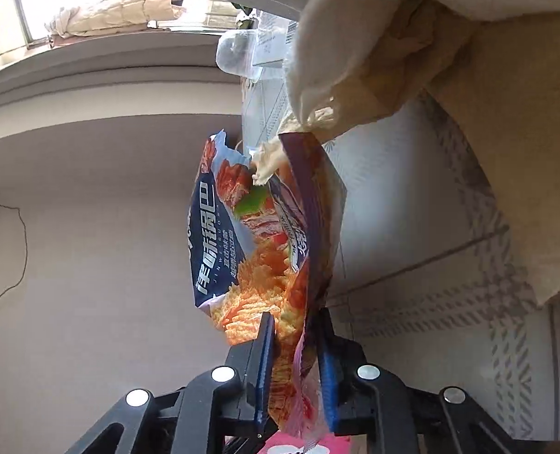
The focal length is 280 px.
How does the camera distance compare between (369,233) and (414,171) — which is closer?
(414,171)

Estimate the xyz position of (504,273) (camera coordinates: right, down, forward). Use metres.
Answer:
(0.060, 0.011, 0.057)

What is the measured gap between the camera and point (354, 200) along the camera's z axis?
139 millimetres

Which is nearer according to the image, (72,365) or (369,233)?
(369,233)

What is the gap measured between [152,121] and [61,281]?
1.051 metres

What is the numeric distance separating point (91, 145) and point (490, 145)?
1.524 m

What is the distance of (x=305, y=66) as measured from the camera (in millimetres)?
73

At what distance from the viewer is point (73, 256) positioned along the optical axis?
1331mm

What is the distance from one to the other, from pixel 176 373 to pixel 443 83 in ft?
5.325

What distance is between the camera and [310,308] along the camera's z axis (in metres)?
0.102

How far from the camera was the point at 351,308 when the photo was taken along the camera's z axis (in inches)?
5.66

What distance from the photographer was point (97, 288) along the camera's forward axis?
1321mm

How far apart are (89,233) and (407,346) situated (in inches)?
68.80

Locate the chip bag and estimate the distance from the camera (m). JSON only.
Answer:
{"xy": [268, 242], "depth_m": 0.123}

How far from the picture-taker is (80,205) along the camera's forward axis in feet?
4.622

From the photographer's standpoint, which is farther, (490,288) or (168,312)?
(168,312)

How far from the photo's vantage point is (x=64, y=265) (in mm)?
1298

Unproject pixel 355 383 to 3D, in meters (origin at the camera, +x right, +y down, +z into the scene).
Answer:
(0.022, 0.046, 0.072)
